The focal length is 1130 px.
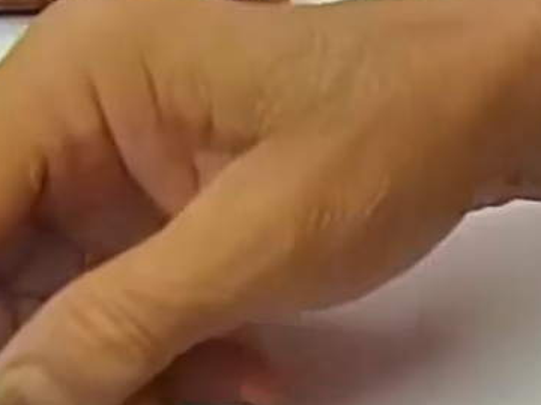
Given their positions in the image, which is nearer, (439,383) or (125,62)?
(125,62)

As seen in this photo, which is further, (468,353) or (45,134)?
(468,353)

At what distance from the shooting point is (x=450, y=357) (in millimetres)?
257

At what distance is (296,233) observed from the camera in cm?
19.1

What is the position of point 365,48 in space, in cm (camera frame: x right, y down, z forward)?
(1.7, -2.8, 20.3)

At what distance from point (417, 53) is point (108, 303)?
0.232 feet

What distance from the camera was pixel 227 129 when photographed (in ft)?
0.644

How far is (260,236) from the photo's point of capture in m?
0.190

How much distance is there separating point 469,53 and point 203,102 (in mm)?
50

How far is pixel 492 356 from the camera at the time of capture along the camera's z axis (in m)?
0.259

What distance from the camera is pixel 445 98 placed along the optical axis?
20.1 centimetres

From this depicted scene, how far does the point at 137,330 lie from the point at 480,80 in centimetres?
7.6

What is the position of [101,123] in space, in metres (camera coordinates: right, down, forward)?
(-0.029, -0.014, 0.195)

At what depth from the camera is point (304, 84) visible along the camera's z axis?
0.196m

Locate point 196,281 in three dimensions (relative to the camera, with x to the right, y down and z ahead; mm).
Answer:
(-13, 13, 192)

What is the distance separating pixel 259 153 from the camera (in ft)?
0.637

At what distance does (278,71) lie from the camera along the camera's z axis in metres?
0.196

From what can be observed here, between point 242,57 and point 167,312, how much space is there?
46mm

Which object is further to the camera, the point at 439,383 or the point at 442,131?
the point at 439,383

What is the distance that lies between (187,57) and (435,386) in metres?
0.098
